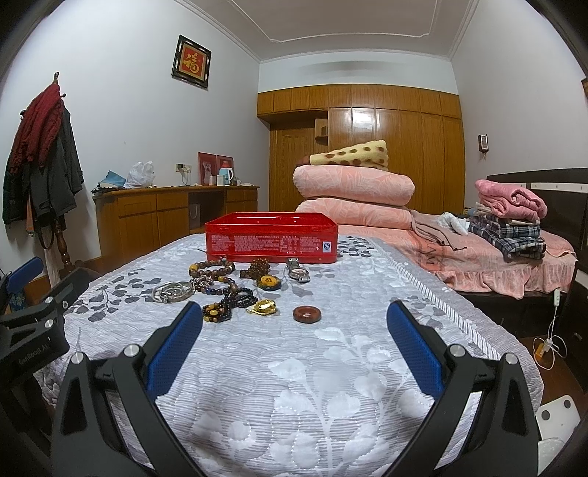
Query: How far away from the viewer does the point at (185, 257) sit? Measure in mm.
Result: 415 mm
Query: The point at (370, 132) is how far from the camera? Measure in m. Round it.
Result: 3.12 m
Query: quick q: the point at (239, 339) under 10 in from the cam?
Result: yes
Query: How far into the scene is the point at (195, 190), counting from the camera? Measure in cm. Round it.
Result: 198 cm
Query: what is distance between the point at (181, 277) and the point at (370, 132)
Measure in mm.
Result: 3580 mm
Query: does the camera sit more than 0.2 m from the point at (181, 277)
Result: yes
